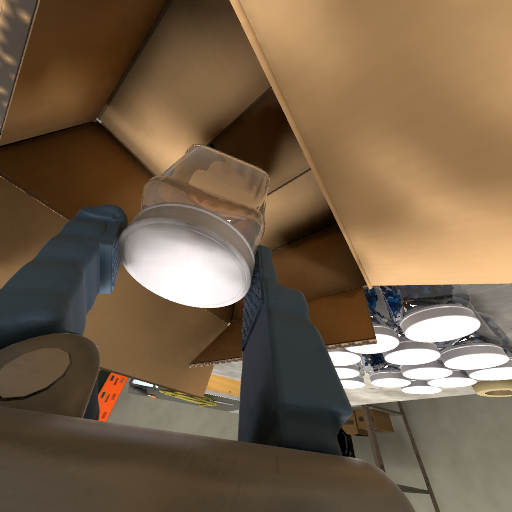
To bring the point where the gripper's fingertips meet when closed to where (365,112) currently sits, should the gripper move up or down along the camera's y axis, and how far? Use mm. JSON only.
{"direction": "up", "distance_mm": 64}

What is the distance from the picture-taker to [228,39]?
14.4cm

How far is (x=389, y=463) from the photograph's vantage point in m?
2.27

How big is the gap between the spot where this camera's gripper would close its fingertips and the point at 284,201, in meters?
0.12

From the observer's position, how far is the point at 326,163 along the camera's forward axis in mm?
98

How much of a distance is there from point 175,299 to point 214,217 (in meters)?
0.07

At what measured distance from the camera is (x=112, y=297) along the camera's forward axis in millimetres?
154

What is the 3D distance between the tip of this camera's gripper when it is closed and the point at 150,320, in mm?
111

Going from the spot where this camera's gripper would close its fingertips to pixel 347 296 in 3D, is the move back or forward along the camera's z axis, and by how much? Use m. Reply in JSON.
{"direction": "forward", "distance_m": 0.022}

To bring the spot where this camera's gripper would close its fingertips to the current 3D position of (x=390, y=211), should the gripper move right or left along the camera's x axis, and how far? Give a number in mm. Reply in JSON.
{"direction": "right", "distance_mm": 81}

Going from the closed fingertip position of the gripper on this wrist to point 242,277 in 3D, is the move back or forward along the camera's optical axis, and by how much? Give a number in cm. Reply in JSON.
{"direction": "back", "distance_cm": 4.1}

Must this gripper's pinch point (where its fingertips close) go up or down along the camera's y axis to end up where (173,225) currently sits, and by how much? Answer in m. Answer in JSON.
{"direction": "up", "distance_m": 0.018}

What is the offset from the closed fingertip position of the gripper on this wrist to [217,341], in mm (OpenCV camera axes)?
(-36, 85, 54)

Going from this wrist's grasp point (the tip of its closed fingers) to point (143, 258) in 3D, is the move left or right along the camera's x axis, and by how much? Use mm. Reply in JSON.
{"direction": "left", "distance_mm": 56}

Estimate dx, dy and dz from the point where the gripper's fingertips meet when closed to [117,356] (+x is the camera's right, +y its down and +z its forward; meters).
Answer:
(-0.105, 0.074, 0.004)

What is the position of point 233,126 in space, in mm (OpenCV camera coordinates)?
(-22, -128, 186)

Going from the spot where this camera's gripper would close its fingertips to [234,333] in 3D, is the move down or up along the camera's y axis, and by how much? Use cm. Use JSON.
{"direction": "down", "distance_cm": 7.7}

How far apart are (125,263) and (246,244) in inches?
2.71

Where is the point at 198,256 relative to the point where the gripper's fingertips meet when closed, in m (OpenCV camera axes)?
(-0.025, -0.005, -0.049)

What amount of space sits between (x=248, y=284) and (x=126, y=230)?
6.6 centimetres
